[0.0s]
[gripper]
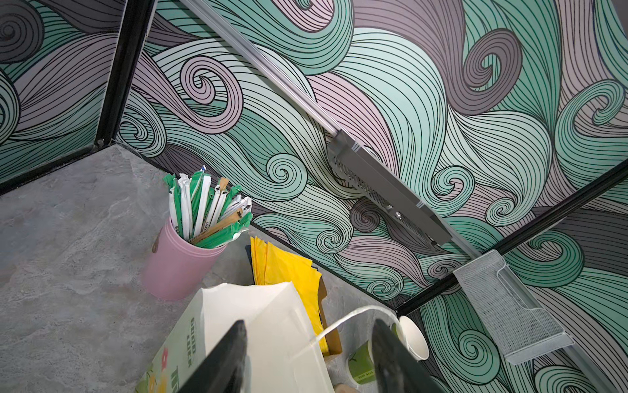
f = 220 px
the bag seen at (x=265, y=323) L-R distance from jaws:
left 4.9 cm
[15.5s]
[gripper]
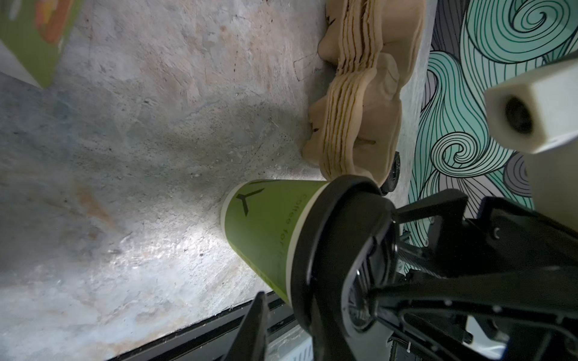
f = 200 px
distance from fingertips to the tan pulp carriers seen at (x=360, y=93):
15.9 cm
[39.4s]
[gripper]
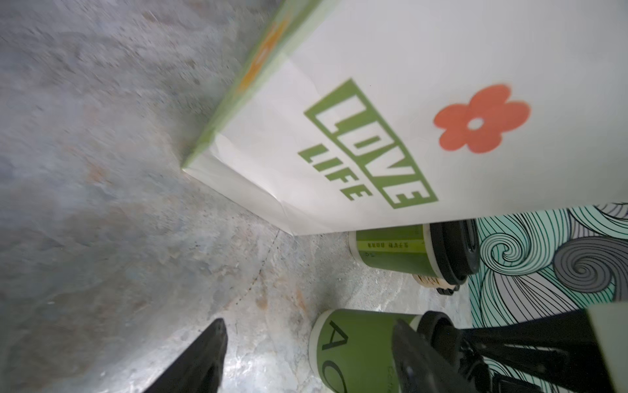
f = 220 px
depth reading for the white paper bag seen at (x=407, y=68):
6.4 cm
